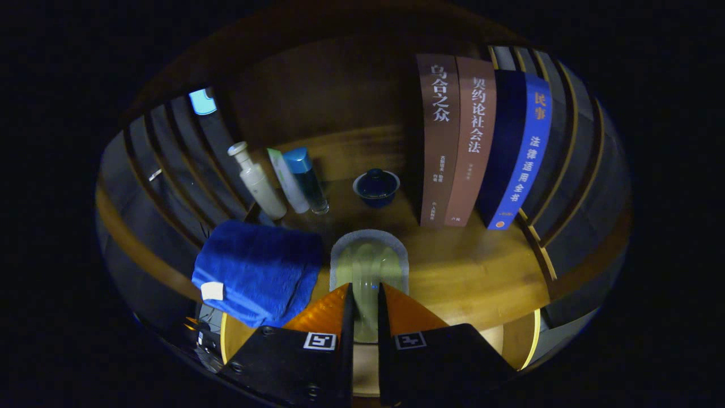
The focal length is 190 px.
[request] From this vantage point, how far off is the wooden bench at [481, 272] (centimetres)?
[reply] 20.3 centimetres
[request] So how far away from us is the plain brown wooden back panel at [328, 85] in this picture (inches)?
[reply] 9.6 inches
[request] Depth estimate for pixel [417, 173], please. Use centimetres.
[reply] 38.0 centimetres
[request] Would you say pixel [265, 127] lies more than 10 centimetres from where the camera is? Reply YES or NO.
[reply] YES
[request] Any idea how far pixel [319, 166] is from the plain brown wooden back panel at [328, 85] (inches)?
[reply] 7.9 inches
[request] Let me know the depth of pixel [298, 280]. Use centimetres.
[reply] 20.2 centimetres
